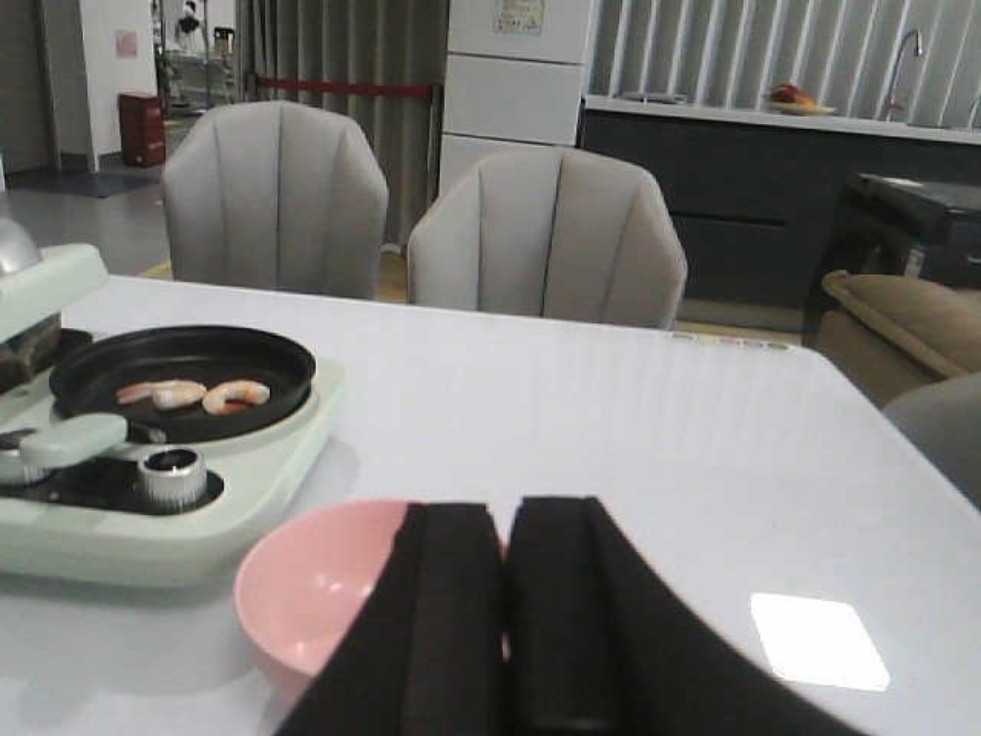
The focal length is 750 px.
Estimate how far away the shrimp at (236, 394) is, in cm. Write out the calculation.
Actual size ≈ 4.2 cm
Opposite edges: (202, 404), (265, 386)
Apparent size = sqrt((265 - 202)^2 + (404 - 386)^2) = 66 px
Distance from the camera = focal length * actual size / apparent size = 750 * 4.2 / 66 = 47.7 cm
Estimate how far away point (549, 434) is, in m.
0.64
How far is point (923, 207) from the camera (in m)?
1.72
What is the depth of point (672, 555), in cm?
49.5
